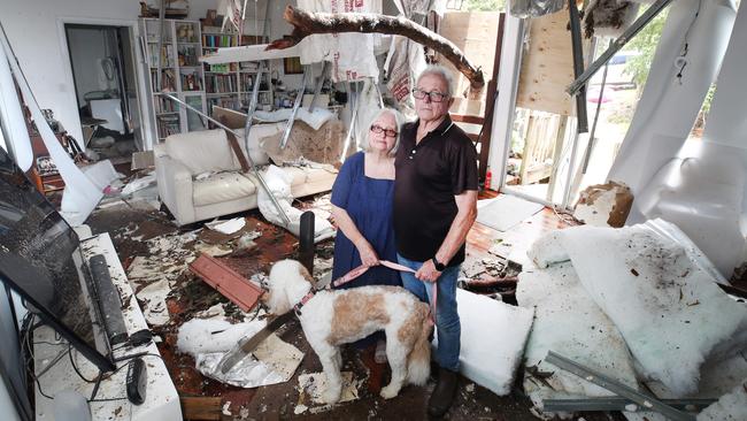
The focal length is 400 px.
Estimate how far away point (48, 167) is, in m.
4.730
